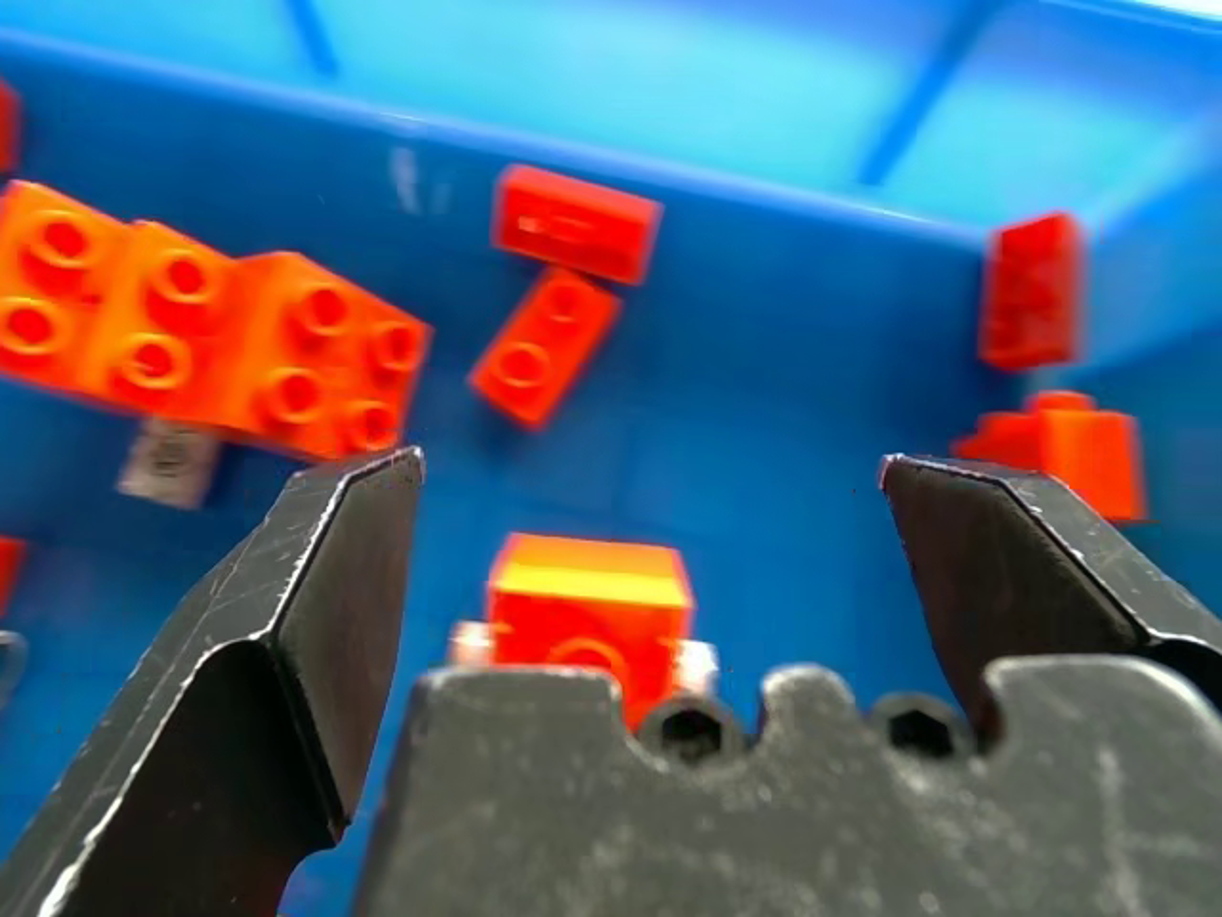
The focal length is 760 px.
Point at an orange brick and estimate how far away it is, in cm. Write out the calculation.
Location: (604, 606)
Endpoints: (490, 594), (676, 644)
Size in pixels = sqrt((676 - 490)^2 + (644 - 594)^2) = 193 px
Real size ≈ 3.1 cm
Depth = focal length * real size / size in pixels = 760 * 3.1 / 193 = 12.2 cm
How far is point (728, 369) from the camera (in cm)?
17.7
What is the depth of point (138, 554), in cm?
15.9
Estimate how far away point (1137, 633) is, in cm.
6.1
